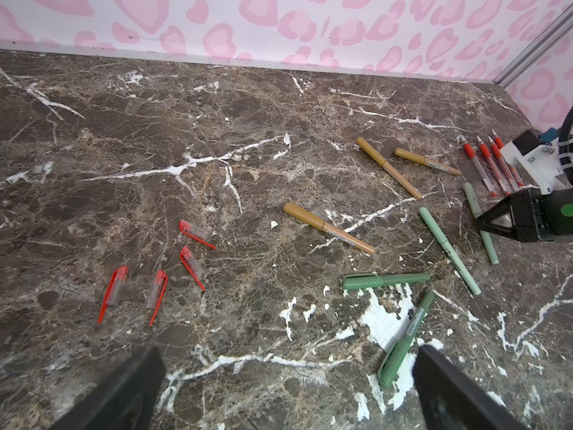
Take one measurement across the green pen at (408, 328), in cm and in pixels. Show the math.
Physical size ~ 13.3 cm
Opposite edges: (380, 387), (426, 293)
Size in pixels = sqrt((426 - 380)**2 + (387 - 293)**2) = 105 px
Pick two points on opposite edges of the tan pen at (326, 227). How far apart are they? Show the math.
Physical size ~ 13.9 cm
Opposite edges: (284, 205), (374, 252)
Size in pixels = sqrt((374 - 284)**2 + (252 - 205)**2) = 102 px
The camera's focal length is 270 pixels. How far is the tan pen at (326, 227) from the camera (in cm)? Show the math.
Distance = focal length * physical size / size in pixels = 270 * 13.9 / 102 = 36.8 cm
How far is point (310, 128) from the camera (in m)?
0.449
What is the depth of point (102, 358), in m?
0.244
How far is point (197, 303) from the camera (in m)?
0.285
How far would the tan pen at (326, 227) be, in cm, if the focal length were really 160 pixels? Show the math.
Distance = focal length * physical size / size in pixels = 160 * 13.9 / 102 = 21.8 cm
